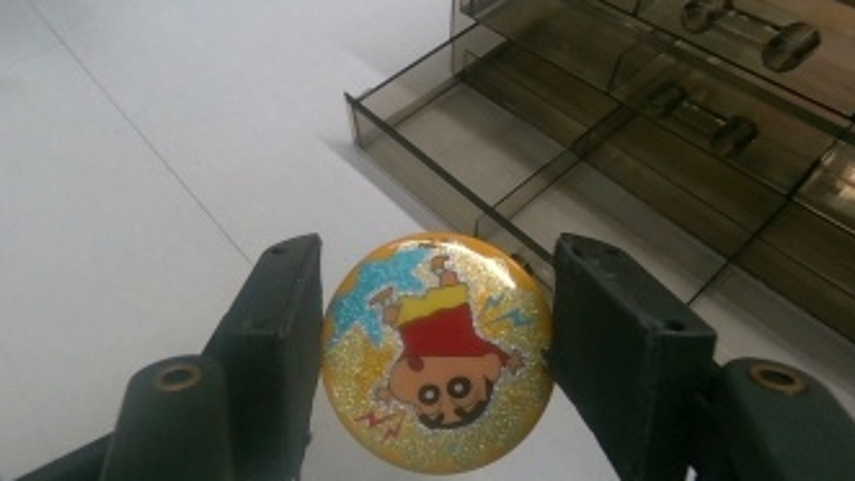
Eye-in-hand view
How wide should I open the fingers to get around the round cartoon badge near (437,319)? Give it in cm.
It's about 3.5 cm across.
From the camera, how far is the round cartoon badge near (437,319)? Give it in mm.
I'd say 87 mm.
